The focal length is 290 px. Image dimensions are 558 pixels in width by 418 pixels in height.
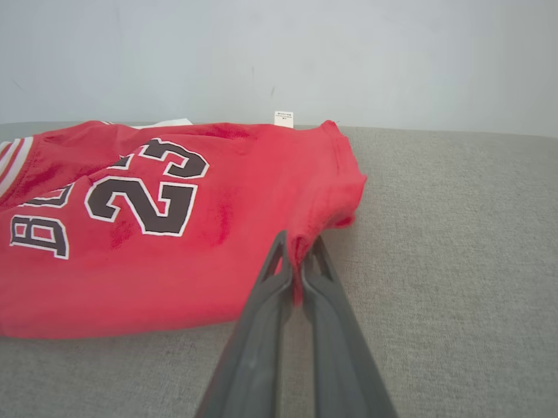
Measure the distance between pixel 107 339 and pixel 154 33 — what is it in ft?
1.746

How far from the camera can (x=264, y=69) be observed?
51.9 cm

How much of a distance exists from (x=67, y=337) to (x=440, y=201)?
0.293m

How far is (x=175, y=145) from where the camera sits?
27.6 centimetres

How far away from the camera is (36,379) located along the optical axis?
167 millimetres

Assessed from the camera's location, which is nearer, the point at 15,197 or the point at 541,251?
the point at 541,251

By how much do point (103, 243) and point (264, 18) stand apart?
1.413ft

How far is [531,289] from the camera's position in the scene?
0.540 ft

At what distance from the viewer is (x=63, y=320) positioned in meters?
0.177

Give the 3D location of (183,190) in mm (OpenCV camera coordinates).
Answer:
(-75, -15, 236)

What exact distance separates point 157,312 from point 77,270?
0.076 meters

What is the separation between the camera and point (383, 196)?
0.248m

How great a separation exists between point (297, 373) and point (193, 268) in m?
0.096

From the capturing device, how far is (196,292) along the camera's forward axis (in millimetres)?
177

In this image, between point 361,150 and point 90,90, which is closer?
point 361,150

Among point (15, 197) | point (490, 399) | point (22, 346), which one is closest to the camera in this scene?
point (490, 399)

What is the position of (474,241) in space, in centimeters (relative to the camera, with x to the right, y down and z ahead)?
(14.9, 2.4, 19.9)

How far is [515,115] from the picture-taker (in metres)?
0.450

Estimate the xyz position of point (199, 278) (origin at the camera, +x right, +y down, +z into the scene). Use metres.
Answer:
(-0.051, 0.045, 0.186)

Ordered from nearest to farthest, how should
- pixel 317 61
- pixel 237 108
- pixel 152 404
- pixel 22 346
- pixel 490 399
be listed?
pixel 490 399 < pixel 152 404 < pixel 22 346 < pixel 317 61 < pixel 237 108

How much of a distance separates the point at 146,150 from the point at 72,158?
95mm

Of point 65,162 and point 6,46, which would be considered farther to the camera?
point 6,46

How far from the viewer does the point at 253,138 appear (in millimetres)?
311
